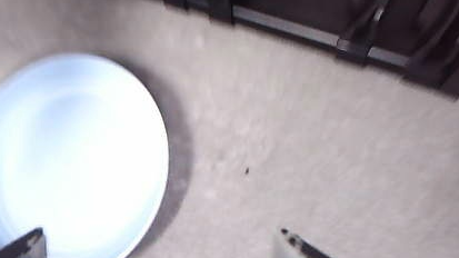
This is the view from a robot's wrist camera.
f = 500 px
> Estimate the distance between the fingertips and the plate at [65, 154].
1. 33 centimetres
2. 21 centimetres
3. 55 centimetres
1
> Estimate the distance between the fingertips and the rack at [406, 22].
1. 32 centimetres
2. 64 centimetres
1
